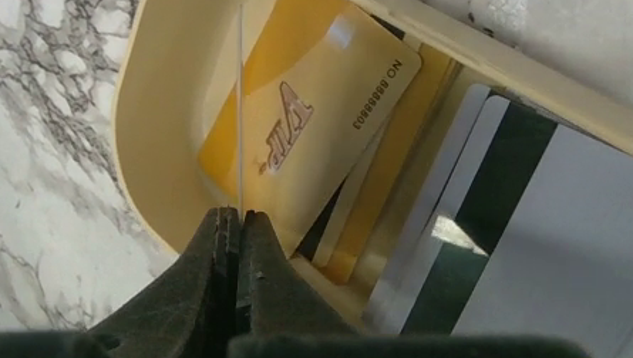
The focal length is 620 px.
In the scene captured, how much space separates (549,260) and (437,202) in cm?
3.2

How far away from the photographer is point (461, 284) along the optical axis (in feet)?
0.573

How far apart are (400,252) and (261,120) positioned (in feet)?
0.214

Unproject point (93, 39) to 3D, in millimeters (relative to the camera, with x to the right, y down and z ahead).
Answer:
(-103, -65, 274)

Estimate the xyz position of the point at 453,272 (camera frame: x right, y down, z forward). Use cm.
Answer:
(3.7, 2.5, 17.6)

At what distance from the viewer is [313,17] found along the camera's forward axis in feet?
0.628

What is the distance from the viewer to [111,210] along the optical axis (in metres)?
0.286

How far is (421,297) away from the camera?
0.598 feet

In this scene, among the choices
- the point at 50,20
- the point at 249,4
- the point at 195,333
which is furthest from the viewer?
the point at 50,20

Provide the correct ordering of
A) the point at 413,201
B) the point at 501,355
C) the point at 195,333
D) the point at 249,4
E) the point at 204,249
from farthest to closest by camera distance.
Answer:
the point at 249,4 > the point at 413,201 > the point at 204,249 > the point at 195,333 > the point at 501,355

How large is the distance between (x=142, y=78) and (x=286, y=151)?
54 millimetres

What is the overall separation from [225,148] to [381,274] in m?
0.073

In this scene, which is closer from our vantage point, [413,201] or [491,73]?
[491,73]

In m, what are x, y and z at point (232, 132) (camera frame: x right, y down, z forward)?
(-0.030, -0.017, 0.219)

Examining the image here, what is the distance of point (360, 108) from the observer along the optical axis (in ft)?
0.614

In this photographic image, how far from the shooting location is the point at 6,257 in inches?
13.92

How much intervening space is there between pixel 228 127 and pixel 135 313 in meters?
0.142

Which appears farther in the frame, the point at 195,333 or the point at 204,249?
the point at 204,249

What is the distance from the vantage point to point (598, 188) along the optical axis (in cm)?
15.0

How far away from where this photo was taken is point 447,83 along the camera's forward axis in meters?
0.171

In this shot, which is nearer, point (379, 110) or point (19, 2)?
point (379, 110)

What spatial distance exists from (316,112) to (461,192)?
0.173 ft

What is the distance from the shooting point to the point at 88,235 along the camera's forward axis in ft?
0.984
